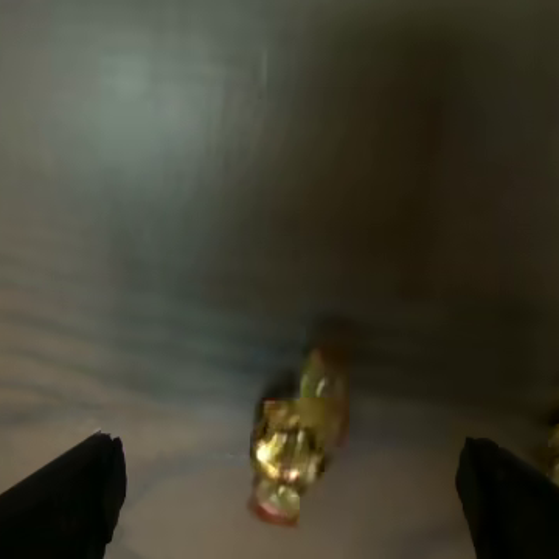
Query: Can you tell how far the gold candy seen at (x=297, y=432) is from the camera? Use a full sentence.
Result: From the lens, the gold candy seen at (x=297, y=432) is about 13.1 cm away.
